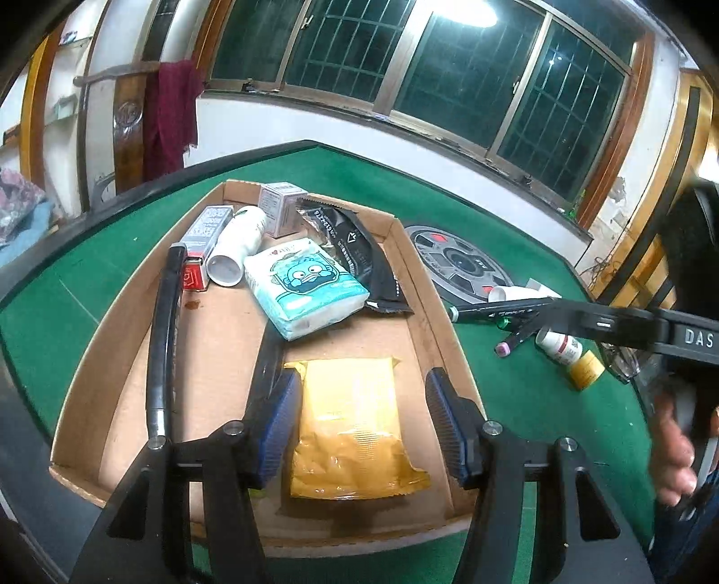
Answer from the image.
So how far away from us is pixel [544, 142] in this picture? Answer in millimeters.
1073 mm
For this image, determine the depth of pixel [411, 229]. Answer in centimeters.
38.4 cm
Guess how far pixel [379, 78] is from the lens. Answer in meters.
1.118 m
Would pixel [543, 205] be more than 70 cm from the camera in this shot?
yes
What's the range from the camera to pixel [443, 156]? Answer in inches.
45.5 in
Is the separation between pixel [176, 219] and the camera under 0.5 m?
yes
